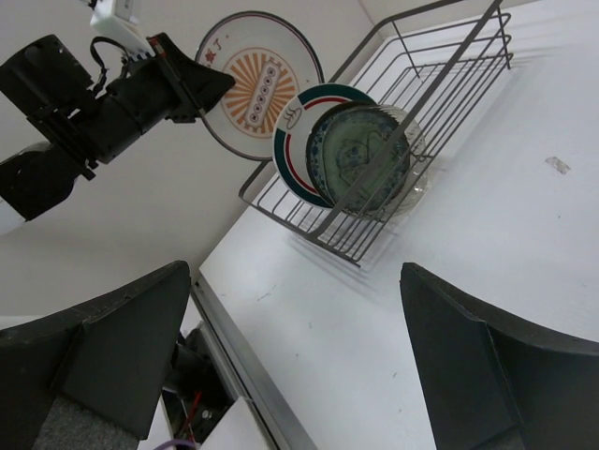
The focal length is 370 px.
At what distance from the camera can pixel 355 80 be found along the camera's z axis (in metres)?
0.839

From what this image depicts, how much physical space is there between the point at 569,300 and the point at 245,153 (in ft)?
1.321

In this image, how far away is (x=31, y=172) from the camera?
1.176 feet

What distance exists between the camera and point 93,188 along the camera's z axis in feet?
2.239

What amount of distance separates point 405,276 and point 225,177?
70.0 cm

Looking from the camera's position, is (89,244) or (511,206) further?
(89,244)

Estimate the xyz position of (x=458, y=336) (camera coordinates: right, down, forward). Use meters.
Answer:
(0.038, 0.028, 0.091)

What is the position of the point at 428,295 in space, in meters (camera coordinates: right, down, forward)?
(0.038, 0.023, 0.114)

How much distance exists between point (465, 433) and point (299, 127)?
18.52 inches

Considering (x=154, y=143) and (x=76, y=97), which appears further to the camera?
(x=154, y=143)

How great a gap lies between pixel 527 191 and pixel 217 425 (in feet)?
1.506

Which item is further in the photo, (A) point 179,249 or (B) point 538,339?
(A) point 179,249

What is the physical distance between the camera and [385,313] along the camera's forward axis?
412 mm

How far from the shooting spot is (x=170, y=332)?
129 millimetres

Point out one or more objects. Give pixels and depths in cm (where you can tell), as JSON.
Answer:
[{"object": "pale grey plate", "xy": [412, 178], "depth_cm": 49.3}, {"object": "teal-patterned plate", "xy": [360, 155], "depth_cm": 49.0}, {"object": "green-red ring", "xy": [301, 141]}]

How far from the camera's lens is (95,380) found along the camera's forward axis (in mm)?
84

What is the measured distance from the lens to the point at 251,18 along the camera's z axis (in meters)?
0.479

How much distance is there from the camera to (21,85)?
13.49 inches
